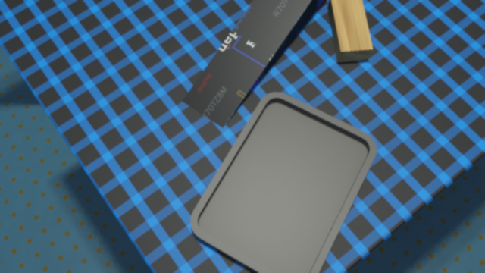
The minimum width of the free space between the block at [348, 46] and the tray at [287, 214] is 5.9 centimetres.
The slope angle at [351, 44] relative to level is 0 deg.
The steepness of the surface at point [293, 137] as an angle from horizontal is 0 deg.
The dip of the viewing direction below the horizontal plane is 68 deg.
